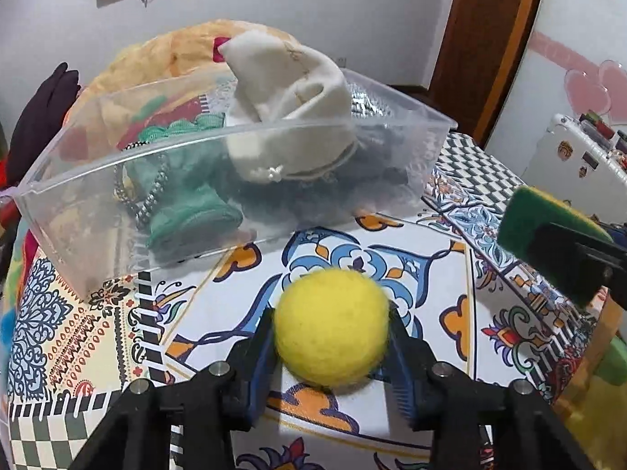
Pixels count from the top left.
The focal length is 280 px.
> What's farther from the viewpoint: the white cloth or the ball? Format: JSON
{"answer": "white cloth"}
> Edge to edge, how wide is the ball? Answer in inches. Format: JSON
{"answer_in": 1.8}
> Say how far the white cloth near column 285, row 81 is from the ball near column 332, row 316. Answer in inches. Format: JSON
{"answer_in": 5.0}
